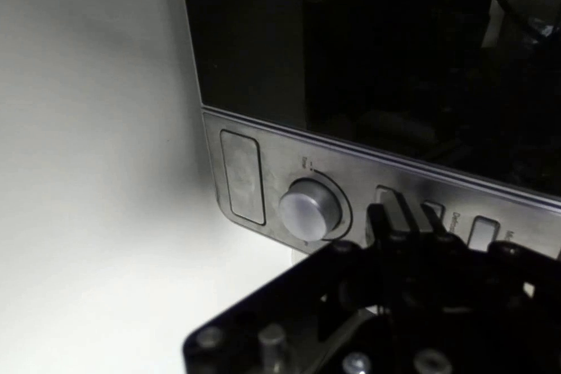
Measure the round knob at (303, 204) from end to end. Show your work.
Physical size ≈ 2.7 cm
Opposite edges: (289, 190), (329, 230)
Size in pixels = √((329 − 289)² + (230 − 190)²) = 57 px
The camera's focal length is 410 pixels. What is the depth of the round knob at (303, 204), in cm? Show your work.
Distance from the camera = focal length × physical size / size in pixels = 410 × 2.7 / 57 = 19.4 cm
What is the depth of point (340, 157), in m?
0.181
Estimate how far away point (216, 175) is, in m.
0.237
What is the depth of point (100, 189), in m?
0.189
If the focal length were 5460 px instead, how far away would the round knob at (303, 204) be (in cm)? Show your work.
Distance from the camera = focal length × physical size / size in pixels = 5460 × 2.7 / 57 = 258.6 cm
